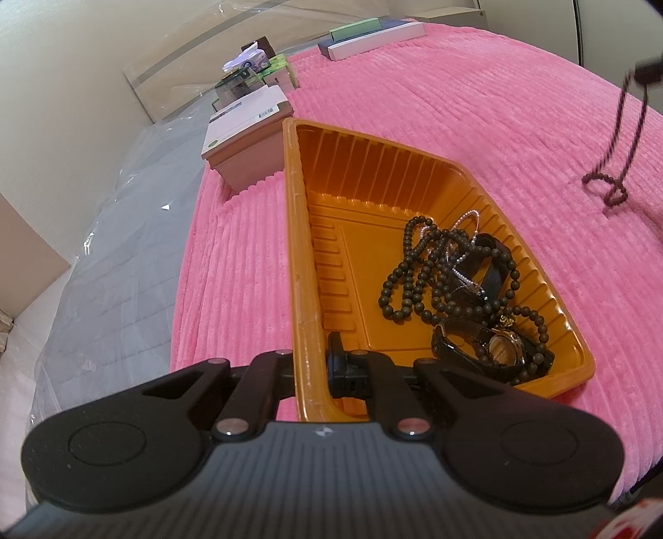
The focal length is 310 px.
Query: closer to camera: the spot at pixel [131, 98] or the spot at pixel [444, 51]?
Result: It looks like the spot at pixel [444, 51] is nearer.
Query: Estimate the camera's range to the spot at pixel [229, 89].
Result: Estimated at 650 millimeters.
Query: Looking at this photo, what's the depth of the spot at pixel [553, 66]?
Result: 462 millimeters or so.
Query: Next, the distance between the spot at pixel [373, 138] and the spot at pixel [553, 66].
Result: Roughly 631 millimeters in a straight line.
